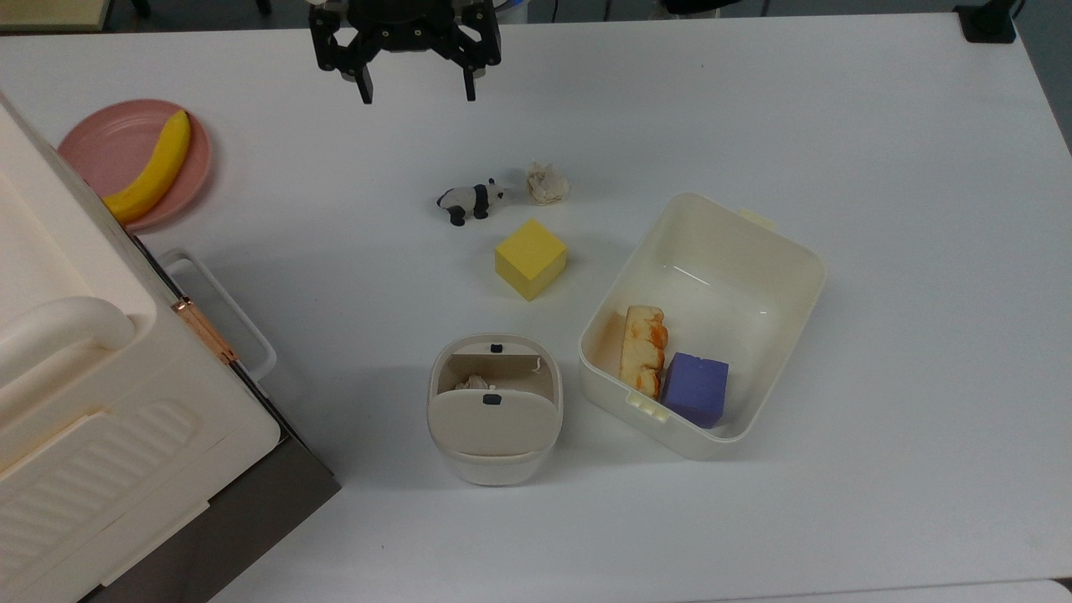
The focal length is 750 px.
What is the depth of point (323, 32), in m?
0.590
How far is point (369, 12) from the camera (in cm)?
54.6
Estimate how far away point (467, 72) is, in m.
0.634
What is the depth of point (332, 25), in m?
0.590
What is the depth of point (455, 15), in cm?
58.7
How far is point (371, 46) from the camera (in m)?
0.599
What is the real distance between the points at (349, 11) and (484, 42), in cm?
10.7
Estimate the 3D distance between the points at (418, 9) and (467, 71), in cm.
9.3
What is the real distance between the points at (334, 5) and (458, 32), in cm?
10.0
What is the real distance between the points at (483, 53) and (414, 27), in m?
0.061
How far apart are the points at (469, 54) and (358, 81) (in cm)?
10.1
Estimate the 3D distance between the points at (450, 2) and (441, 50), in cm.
3.8
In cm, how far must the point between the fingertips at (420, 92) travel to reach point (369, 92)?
4.4
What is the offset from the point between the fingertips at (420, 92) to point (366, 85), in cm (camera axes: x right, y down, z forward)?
-4.4, -0.1, -1.7
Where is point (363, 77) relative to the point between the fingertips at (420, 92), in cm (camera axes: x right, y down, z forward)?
-4.5, -0.6, -2.5
